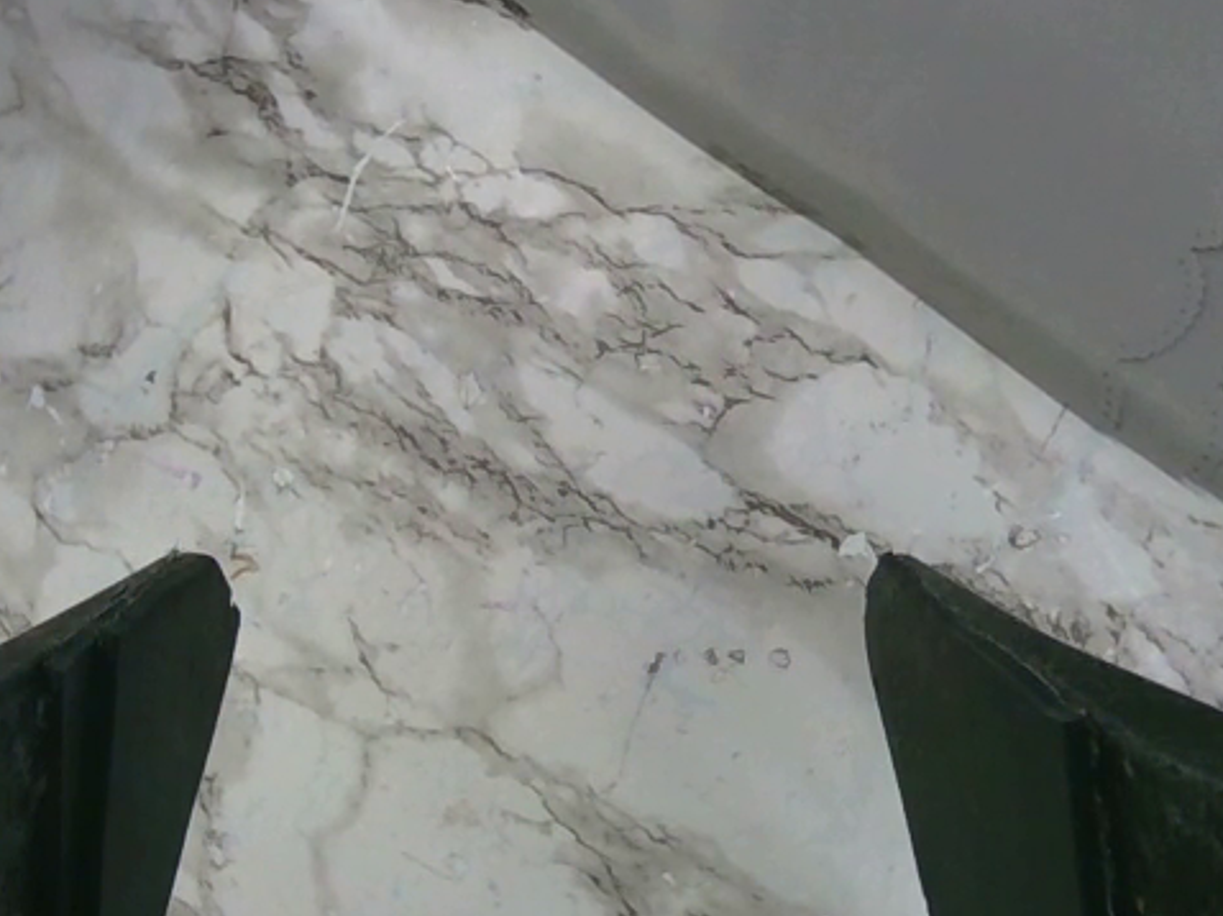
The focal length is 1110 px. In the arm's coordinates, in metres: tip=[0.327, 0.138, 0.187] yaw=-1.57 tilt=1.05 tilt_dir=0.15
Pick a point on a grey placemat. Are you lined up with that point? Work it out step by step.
Grey placemat: at (1144, 60)
Going straight down, the gripper lands at: (718, 594)
Offset right in the image: about 0.118 m
Offset up in the image: about 0.137 m
Image right, in the arm's axes = (cos(yaw), sin(yaw)) = (cos(-1.57), sin(-1.57)) = (0.001, -1.000)
Image up, in the arm's axes = (-sin(yaw), cos(yaw)) = (1.000, 0.001)
Move = offset right * image right + offset up * image up = 0.118 * (0.001, -1.000) + 0.137 * (1.000, 0.001) = (0.137, -0.118) m
Target = tip + move = (0.327, 0.138) + (0.137, -0.118) = (0.464, 0.020) m
Length of the move = sqrt(0.137^2 + (-0.118)^2) = 0.181 m
Lined up (within 0.02 m)? 0.181 >= 0.02, so no
